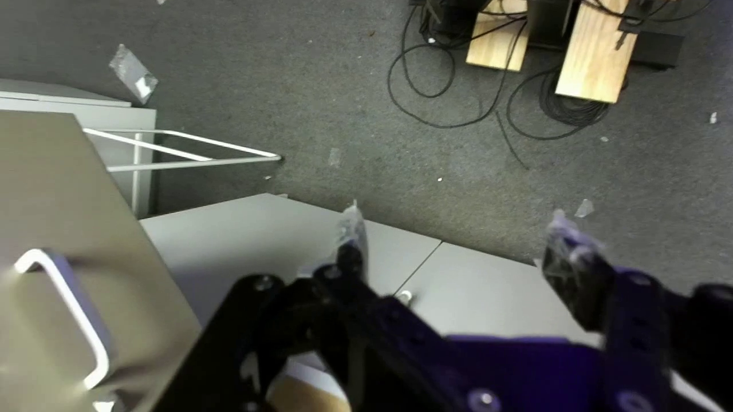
1. i need the depth for the spot at pixel <207, 106>
Its depth is about 1.53 m.
2. what's the real distance the spot at pixel <386, 33> to the spot at pixel <292, 187>
Estimated: 0.58 m.
3. How far does the spot at pixel <480, 127> lie from the point of view of this shot?
I'd estimate 1.19 m.
